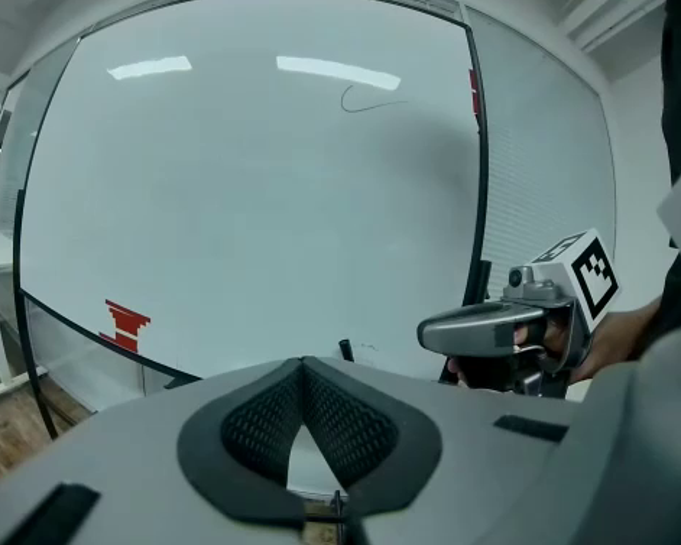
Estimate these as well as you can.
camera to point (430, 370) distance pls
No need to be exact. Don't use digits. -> Forty centimetres
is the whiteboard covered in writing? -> no, it's mostly blank with just a small curved line near the top.
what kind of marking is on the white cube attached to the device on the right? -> it has a black and white square tag pattern, like a fiducial marker.
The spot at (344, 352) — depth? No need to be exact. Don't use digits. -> Thirty-seven centimetres
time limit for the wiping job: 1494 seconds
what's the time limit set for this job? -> the time limit is 1494 seconds.
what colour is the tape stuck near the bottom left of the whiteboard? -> red
